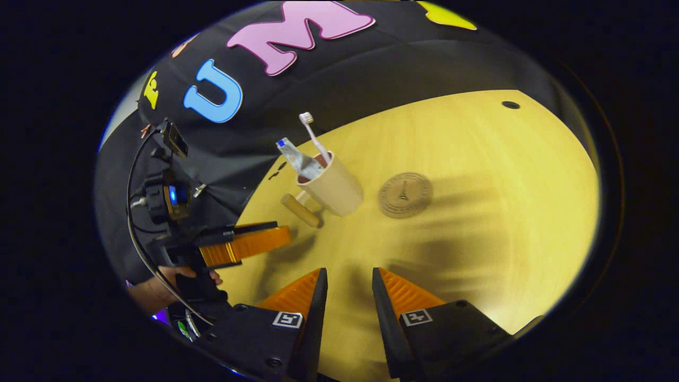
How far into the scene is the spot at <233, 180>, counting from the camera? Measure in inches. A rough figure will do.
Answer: Approximately 34 inches.
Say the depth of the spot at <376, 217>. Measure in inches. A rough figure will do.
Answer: Estimated at 10 inches.
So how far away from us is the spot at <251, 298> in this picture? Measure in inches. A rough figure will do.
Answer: Depth: 11 inches.
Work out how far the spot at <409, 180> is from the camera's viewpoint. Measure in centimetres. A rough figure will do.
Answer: Roughly 26 centimetres from the viewpoint.
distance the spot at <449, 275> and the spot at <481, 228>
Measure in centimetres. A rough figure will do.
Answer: Estimated: 7 centimetres.
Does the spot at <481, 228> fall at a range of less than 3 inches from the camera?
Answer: No.
